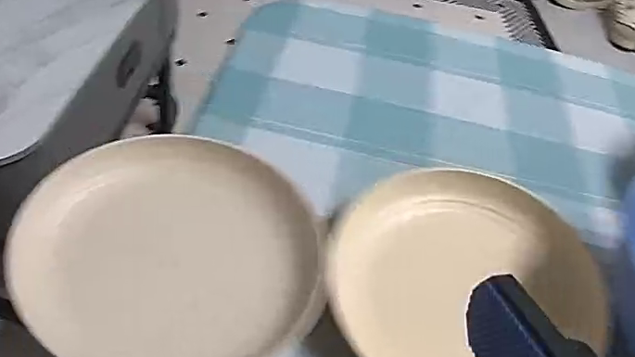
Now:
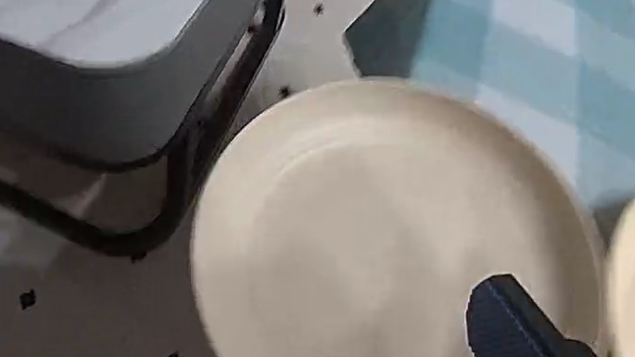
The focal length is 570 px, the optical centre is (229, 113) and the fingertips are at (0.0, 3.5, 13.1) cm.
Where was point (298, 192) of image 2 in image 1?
[78, 225]
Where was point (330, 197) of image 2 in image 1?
[110, 226]
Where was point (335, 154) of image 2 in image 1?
[103, 193]
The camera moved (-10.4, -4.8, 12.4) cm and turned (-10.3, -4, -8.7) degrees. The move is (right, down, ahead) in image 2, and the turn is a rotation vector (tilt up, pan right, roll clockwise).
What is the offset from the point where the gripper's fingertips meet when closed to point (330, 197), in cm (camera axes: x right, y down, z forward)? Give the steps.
In image 1: (110, 226)
Lens distortion: small
Without the rotation = (110, 226) rotated by (10.3, 4, 8.7) degrees = (145, 106)
Parallax in x = 145 - 330 = -185 px
Pixels from centre = 145 - 229 = -84 px
Depth = (focal length * move right - pixels from centre * move ahead) / parallax = (570 * (-10.4) - (-84) * 12.4) / (-185) = (-5928 - (-1041.6)) / (-185) = -4886.4 / (-185) = 26.4 cm
Right of the camera ~ 4.8 cm
Down from the camera ~ 4.0 cm
Offset = (right, down, depth) - fingertips = (4.8, 4.0, 26.4) - (0.0, 3.5, 13.1) = (4.8, 0.5, 13.3) cm
If I closed now, would that point be between the fingertips? no
